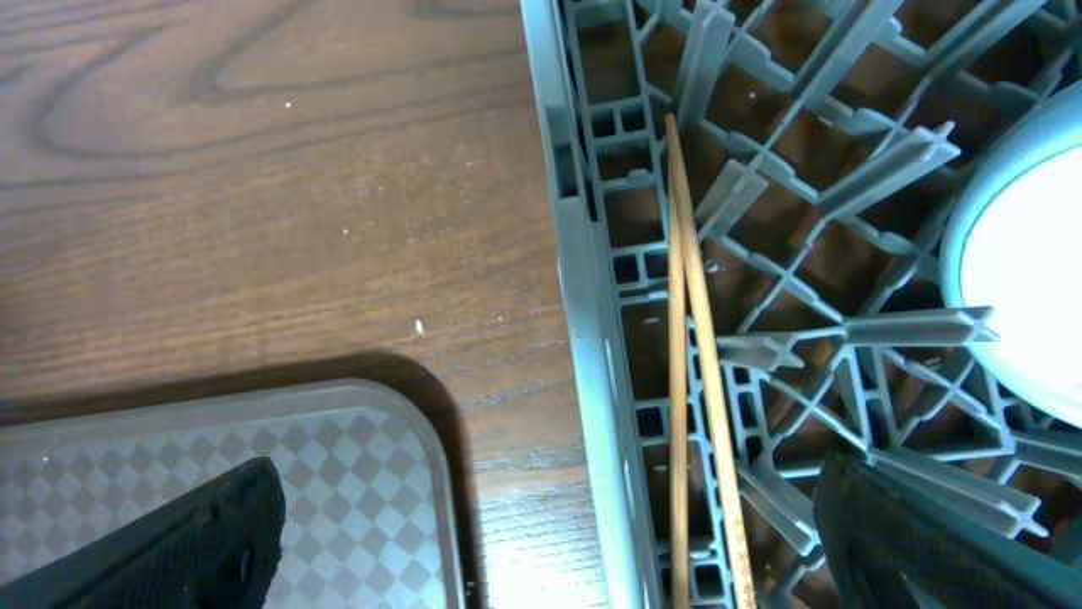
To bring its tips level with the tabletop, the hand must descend 16.5 centimetres.
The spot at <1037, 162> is 9.1 centimetres above the tabletop.
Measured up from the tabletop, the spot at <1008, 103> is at 2.2 centimetres.
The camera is 26.1 centimetres above the tabletop.
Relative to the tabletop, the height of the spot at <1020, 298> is 7.6 centimetres.
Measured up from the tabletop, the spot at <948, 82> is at 1.8 centimetres.
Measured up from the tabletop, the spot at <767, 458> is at 2.2 centimetres.
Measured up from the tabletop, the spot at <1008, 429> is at 2.1 centimetres.
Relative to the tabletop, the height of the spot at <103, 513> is 0.0 centimetres.
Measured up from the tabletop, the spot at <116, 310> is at 0.0 centimetres.
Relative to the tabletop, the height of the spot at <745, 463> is 1.9 centimetres.
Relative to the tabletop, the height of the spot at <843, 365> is 1.8 centimetres.
